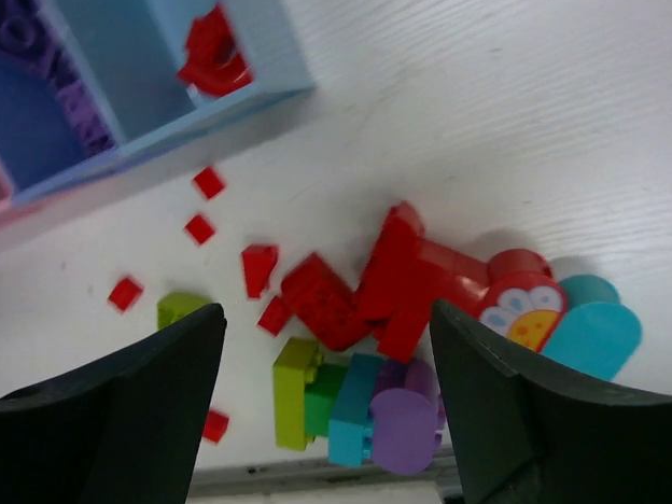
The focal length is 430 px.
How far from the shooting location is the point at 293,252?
268mm

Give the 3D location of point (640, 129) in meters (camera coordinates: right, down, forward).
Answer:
(0.143, -0.058, 0.197)

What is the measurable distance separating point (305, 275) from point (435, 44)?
0.470 ft

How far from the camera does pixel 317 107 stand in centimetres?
23.1

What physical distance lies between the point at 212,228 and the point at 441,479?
0.803 ft

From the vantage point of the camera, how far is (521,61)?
0.652ft

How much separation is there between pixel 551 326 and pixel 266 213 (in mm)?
171

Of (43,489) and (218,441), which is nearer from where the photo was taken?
(43,489)

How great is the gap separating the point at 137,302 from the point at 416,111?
24.0 cm

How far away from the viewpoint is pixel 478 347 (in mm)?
98

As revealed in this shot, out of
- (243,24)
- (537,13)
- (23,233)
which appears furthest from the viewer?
(23,233)

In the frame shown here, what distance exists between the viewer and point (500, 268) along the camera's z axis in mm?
220

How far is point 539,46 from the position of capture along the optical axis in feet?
0.639

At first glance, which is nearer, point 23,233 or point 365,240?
point 365,240

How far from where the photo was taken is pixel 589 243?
22.1cm

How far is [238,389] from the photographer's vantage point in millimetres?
325

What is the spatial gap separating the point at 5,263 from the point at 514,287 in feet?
1.223

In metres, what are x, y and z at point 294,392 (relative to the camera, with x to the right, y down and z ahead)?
(-0.024, 0.082, 0.248)

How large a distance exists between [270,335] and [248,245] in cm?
6.8

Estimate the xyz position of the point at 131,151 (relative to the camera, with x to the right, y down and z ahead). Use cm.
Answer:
(-8.8, -4.3, 18.3)

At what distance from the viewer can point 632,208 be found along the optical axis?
21.0cm

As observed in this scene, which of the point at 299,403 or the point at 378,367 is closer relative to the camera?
the point at 299,403

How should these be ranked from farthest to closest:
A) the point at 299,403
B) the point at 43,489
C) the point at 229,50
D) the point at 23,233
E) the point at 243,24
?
the point at 23,233 → the point at 299,403 → the point at 229,50 → the point at 243,24 → the point at 43,489
